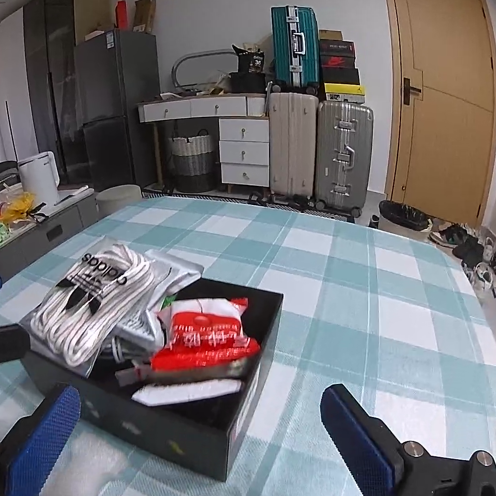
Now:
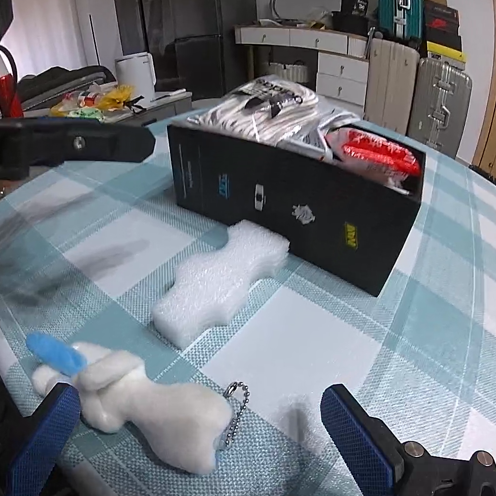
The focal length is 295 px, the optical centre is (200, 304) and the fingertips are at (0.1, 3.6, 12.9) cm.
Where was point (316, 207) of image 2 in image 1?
[139, 424]
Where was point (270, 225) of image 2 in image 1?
[111, 429]
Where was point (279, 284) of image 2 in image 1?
[125, 485]
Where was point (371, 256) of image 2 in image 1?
[202, 462]
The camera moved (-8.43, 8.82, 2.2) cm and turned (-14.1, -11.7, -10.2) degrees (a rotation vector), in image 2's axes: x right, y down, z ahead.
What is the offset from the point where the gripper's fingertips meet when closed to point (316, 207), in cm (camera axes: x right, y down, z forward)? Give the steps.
Same point in image 1: (139, 424)
Lens distortion: too large to triangulate
Depth ≈ 16.8 cm
Right of the camera ≈ 7.3 cm
Down from the camera ≈ -6.1 cm
Offset = (right, down, depth) - fingertips = (7.3, -6.1, 16.8) - (0.1, 3.6, 12.9) = (7.2, -9.7, 3.9) cm
Between the fingers? no
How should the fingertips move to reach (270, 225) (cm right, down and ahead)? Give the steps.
Same point in image 1: (111, 429)
Lens distortion: too large to triangulate
Depth ≈ 20.3 cm
Right of the camera ≈ 5.0 cm
Down from the camera ≈ -5.7 cm
Offset = (right, down, depth) - fingertips = (5.0, -5.7, 20.3) - (0.1, 3.6, 12.9) = (4.9, -9.3, 7.4) cm
Between the fingers? no
